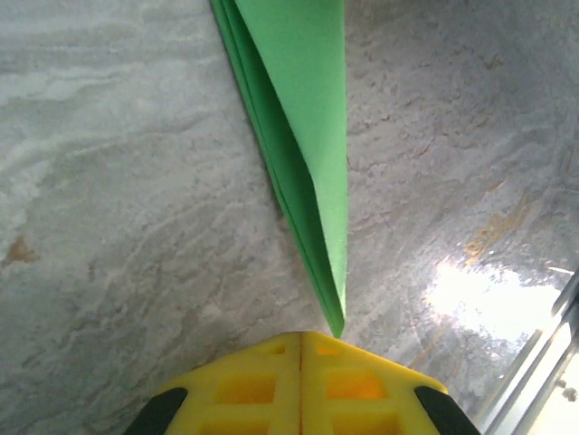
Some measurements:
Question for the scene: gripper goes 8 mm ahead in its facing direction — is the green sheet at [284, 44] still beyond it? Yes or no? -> Yes.
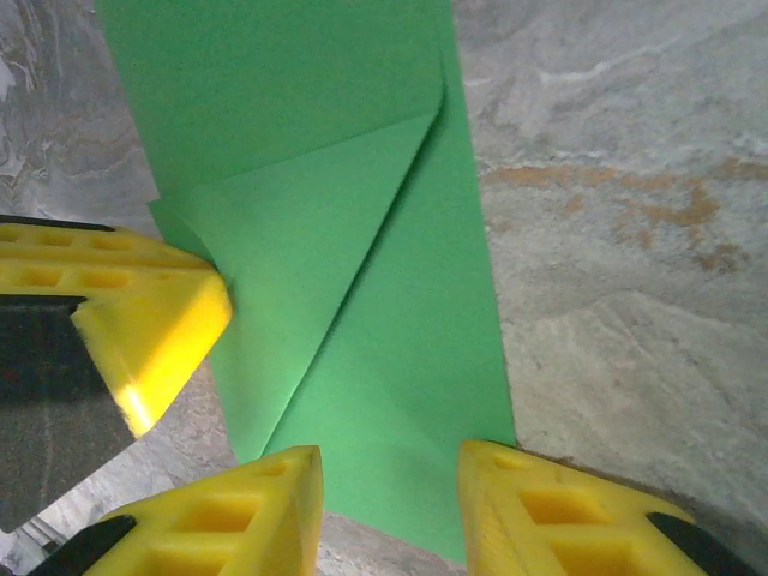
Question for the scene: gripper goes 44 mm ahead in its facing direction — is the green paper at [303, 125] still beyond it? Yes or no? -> No.
